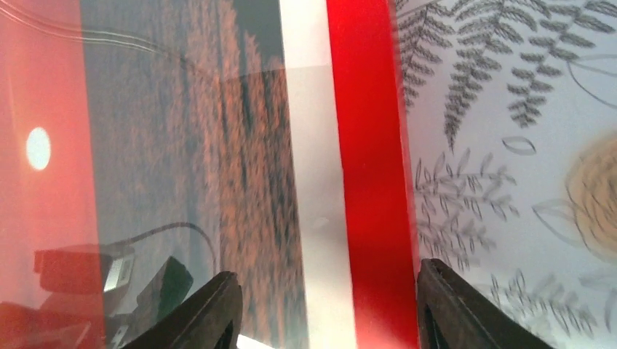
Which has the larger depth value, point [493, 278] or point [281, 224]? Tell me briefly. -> Farther: point [281, 224]
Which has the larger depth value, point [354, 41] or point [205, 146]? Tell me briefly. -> Farther: point [205, 146]
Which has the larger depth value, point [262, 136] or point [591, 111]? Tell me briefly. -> Farther: point [262, 136]
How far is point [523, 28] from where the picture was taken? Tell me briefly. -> Depth: 9.9 cm.
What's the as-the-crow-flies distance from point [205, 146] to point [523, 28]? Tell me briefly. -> About 13.3 cm apart.
